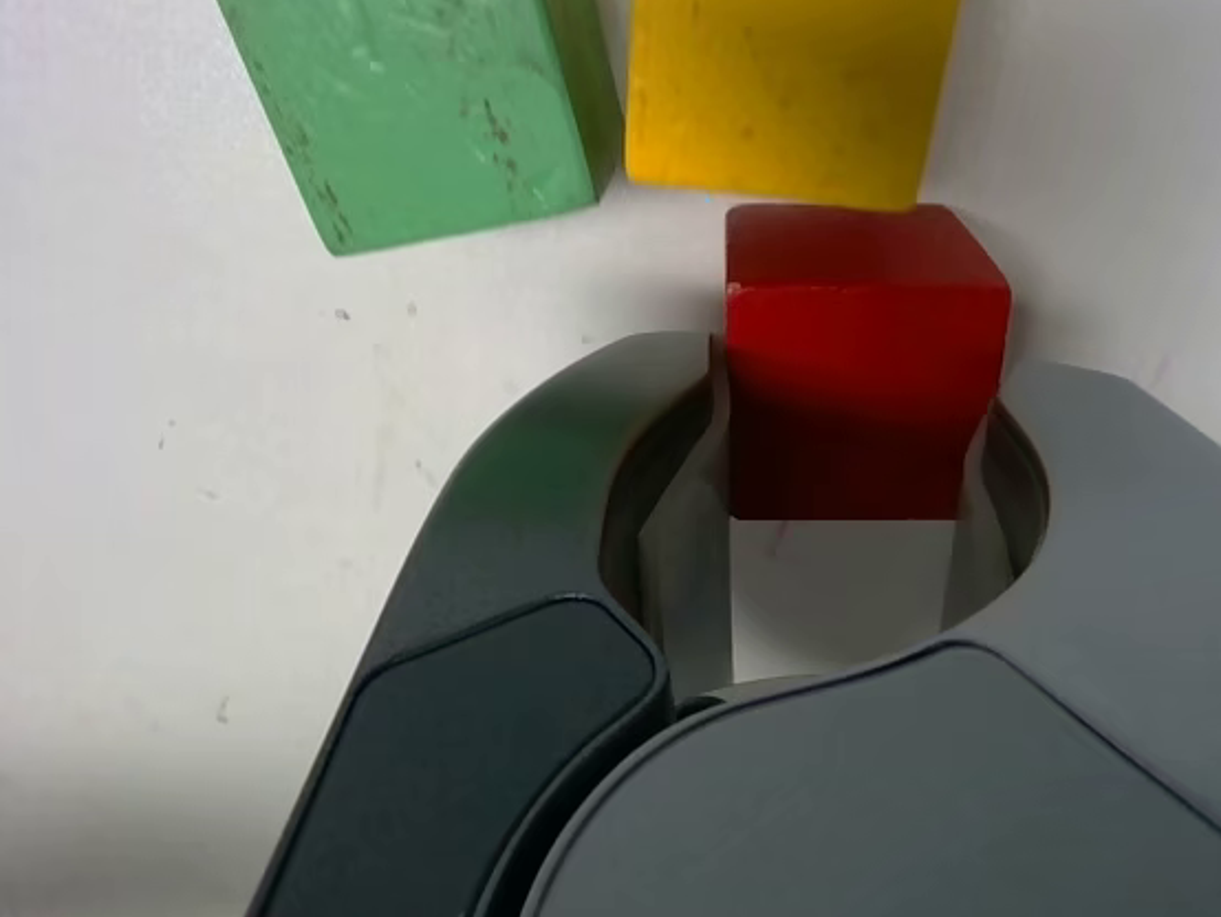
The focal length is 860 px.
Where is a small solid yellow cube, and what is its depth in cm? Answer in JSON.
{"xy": [790, 40], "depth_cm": 10.8}
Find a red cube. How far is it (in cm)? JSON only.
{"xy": [865, 318], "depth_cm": 11.5}
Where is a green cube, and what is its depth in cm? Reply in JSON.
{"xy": [428, 69], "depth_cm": 11.0}
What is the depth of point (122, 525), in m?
0.195
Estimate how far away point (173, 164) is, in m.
0.154
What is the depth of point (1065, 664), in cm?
6.5
